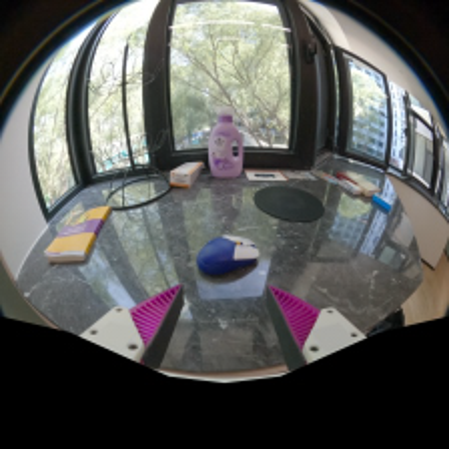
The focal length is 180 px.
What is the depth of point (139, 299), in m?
0.237
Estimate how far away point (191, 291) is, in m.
0.256
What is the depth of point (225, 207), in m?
0.471
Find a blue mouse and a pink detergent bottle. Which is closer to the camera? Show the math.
Blue mouse: pixel (221, 255), depth ≈ 27.4 cm
Pink detergent bottle: pixel (221, 161), depth ≈ 61.1 cm
Comparison: 27.4 < 61.1
Closer to the camera: blue mouse
